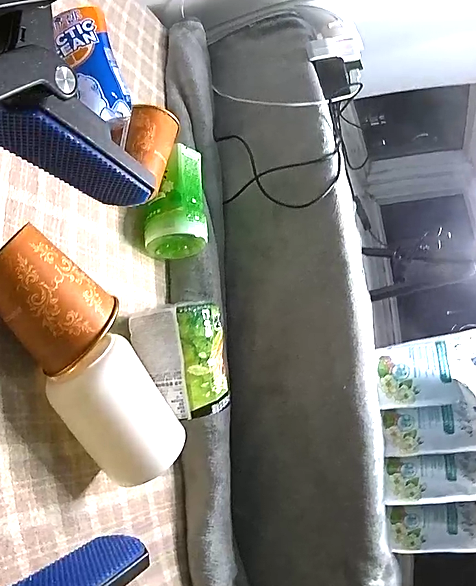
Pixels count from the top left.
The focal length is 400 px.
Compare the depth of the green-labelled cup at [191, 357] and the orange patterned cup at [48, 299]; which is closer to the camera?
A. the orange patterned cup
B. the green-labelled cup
A

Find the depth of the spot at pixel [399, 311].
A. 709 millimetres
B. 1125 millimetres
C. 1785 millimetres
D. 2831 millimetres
B

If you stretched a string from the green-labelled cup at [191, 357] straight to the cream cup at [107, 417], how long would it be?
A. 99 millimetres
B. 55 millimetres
A

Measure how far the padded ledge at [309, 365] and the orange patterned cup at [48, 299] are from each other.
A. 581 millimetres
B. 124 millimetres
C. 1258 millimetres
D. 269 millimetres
D

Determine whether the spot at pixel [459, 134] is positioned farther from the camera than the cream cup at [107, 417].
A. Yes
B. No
A

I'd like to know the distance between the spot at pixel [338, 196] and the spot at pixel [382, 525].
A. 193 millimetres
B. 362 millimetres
B

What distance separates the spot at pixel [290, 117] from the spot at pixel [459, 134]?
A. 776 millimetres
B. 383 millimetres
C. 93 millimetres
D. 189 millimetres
A

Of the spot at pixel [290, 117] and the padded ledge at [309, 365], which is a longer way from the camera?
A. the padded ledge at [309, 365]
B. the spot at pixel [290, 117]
B

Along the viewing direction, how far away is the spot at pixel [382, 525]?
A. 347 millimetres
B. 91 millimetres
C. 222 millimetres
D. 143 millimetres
A

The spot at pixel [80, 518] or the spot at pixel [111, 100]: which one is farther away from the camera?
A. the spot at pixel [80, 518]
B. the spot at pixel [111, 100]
B

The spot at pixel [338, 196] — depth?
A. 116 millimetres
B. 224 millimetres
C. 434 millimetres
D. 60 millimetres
C

